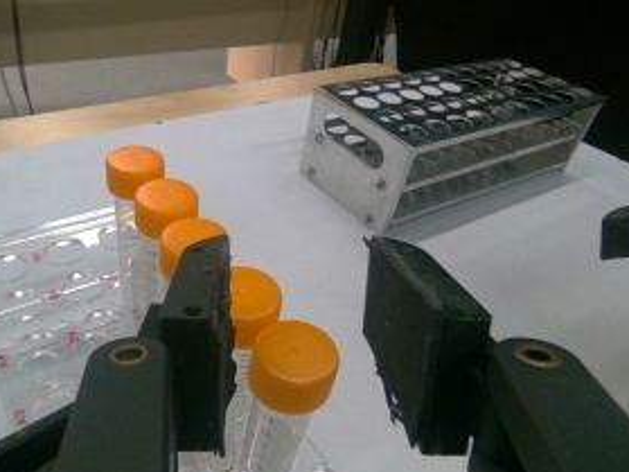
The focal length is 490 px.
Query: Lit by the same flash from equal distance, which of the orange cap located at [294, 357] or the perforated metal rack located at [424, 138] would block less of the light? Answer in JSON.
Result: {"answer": "the orange cap"}
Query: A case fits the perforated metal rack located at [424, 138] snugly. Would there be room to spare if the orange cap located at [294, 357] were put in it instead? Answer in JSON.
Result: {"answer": "yes"}
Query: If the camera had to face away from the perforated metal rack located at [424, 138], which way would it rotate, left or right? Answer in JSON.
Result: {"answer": "left"}
